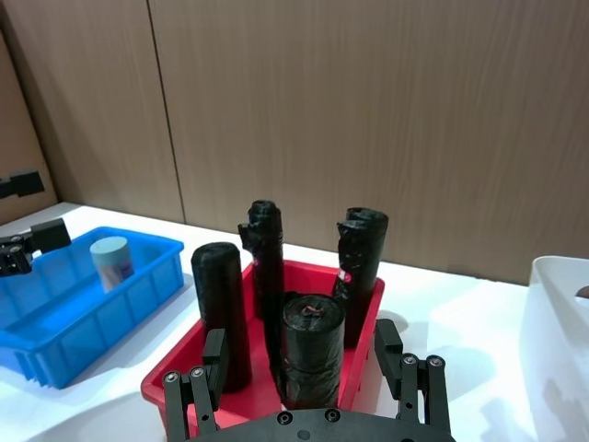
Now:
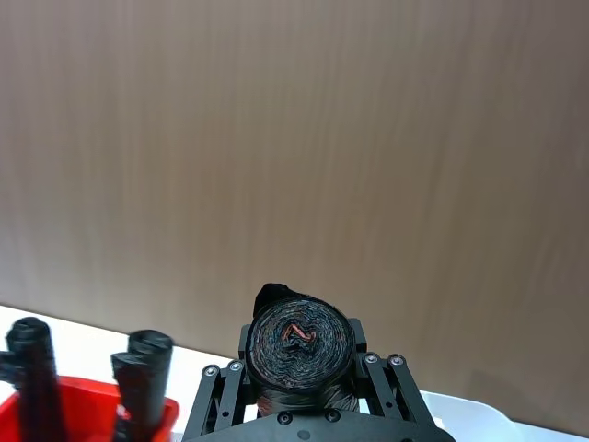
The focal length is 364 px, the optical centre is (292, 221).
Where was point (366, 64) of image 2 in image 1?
out of view
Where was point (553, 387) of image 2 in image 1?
out of view
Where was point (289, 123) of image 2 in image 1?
[475, 16]
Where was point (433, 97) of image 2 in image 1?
out of view
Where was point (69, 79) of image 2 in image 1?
[259, 11]
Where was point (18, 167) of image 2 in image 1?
[213, 99]
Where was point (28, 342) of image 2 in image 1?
[266, 215]
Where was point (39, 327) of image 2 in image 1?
[272, 206]
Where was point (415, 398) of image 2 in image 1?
on the gripper
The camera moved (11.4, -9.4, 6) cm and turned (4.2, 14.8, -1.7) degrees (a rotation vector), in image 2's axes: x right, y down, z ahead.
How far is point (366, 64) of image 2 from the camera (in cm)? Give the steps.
Match in image 1: out of view, so can't triangulate
Estimated depth ~ 41.2 cm
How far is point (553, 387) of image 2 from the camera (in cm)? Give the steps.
Match in image 1: out of view, so can't triangulate
Estimated depth ~ 50.9 cm
